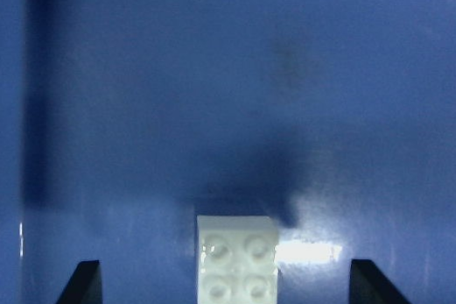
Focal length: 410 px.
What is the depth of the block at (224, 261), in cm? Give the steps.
Actual size: about 3.1 cm
Opposite edges: (197, 261), (274, 261)
Size in pixels = 274 - 197 = 77 px
Distance from the camera = focal length * actual size / size in pixels = 410 * 3.1 / 77 = 16.5 cm
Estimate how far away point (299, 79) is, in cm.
17.5
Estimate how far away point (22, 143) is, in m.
0.170
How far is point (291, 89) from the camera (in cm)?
17.6
